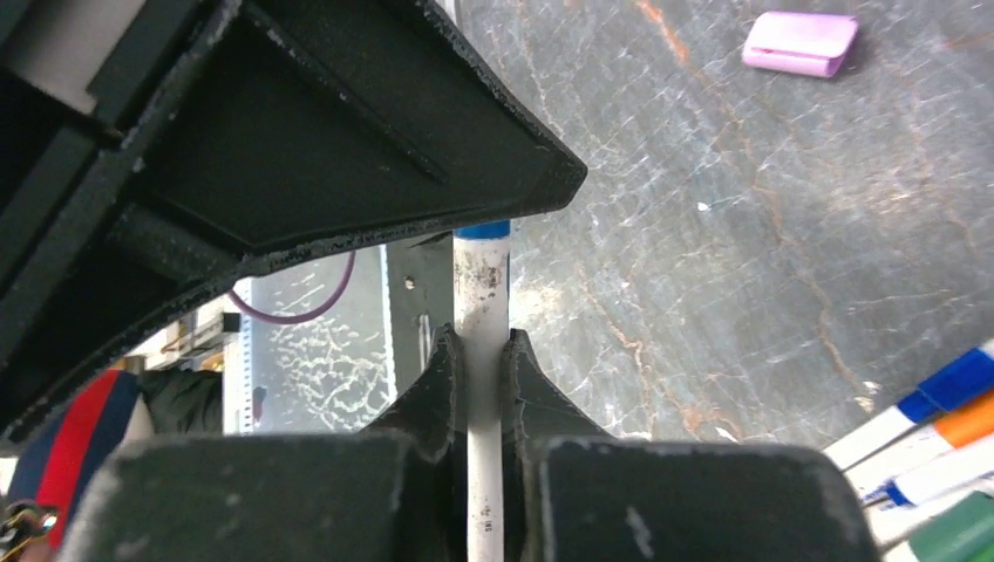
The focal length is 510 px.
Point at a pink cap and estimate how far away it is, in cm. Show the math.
Location: (798, 43)
Endpoints: (745, 40), (848, 47)
Apparent size = sqrt((848 - 745)**2 + (47 - 40)**2) = 103 px
Real size ~ 4.1 cm
Distance from the camera = focal length * real size / apparent size = 510 * 4.1 / 103 = 20.3 cm
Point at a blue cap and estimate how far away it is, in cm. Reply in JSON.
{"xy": [961, 381], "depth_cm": 17.2}
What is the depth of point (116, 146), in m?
0.070
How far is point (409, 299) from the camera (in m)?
0.424
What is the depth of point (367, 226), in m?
0.101
